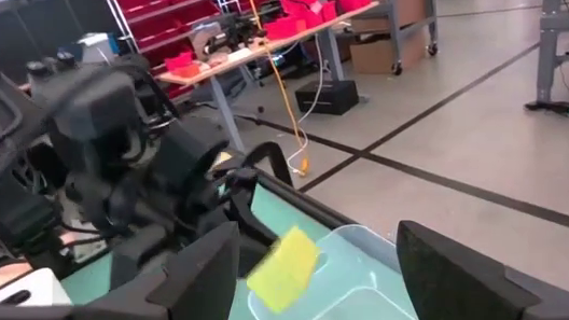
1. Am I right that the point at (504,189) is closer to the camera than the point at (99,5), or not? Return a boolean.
true
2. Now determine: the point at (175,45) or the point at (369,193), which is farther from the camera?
point at (175,45)
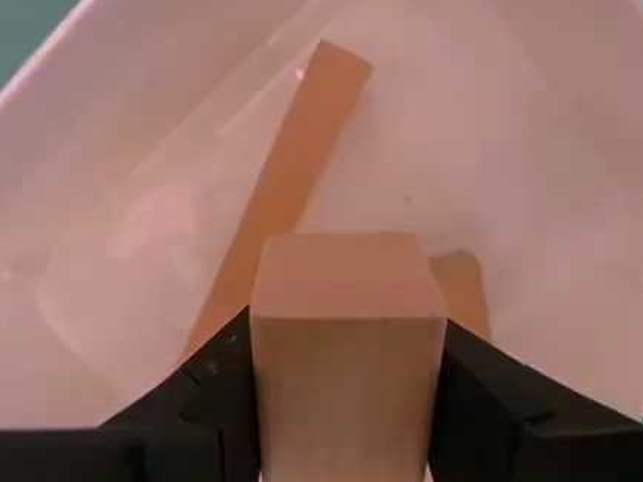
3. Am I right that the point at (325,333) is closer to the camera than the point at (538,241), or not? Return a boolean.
true
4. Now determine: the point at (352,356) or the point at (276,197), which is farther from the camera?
point at (276,197)
